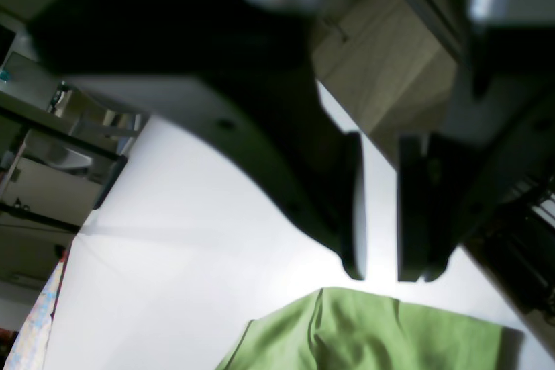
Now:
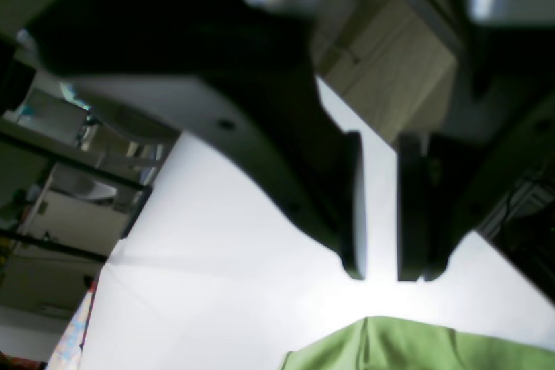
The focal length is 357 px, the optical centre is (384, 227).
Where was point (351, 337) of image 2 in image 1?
[307, 306]
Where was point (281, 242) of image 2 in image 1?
[251, 216]
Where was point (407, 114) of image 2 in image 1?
[394, 96]
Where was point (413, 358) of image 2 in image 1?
[360, 325]
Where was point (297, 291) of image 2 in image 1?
[263, 264]
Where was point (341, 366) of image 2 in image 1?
[297, 332]
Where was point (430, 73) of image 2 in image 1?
[419, 56]
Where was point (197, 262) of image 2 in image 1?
[169, 234]
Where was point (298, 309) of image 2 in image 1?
[263, 281]
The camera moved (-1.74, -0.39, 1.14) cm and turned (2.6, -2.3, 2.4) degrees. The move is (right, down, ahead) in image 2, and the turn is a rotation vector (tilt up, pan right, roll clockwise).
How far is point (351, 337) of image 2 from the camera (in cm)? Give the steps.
In image 1: (307, 306)
Lens distortion: small
With the camera's turn undone = (307, 306) rotated by (-2.6, 2.3, -2.4) degrees = (325, 325)
Shift in x = 325 - 351 = -26 px
Pixels from centre = 325 - 384 = -59 px
Depth = (focal length * move right - pixels from centre * move ahead) / shift = (357 * (-1.74) - (-59) * 1.14) / (-26) = (-621.18 - (-67.26)) / (-26) = -553.92 / (-26) = 21.3 cm
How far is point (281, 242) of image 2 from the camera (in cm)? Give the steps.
In image 1: (251, 216)
Lens distortion: small
With the camera's turn undone = (251, 216) rotated by (-2.6, 2.3, -2.4) degrees = (267, 237)
Shift in x = 267 - 281 = -14 px
Pixels from centre = 267 - 384 = -117 px
Depth = (focal length * move right - pixels from centre * move ahead) / shift = (357 * (-1.74) - (-117) * 1.14) / (-14) = (-621.18 - (-133.38)) / (-14) = -487.8 / (-14) = 34.8 cm
